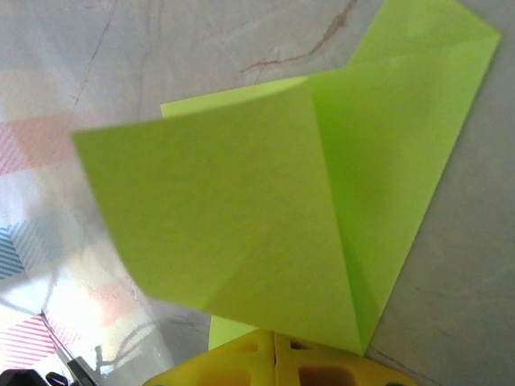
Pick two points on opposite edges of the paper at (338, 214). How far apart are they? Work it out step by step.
Physical span ≈ 4.6 cm
Opposite edges: (281, 81), (381, 312)
Apparent span = √((381 − 281)² + (312 − 81)²) = 252 px
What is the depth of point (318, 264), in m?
0.07
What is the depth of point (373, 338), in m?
0.07
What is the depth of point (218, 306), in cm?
8.4
